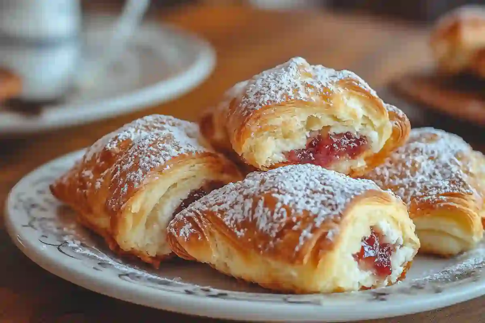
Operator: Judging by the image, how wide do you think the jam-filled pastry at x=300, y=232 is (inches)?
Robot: About 1.9 inches.
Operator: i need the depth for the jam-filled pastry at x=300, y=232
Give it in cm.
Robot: It's roughly 34.8 centimeters from the lens.
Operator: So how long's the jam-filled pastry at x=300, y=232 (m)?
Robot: That's around 0.092 meters.
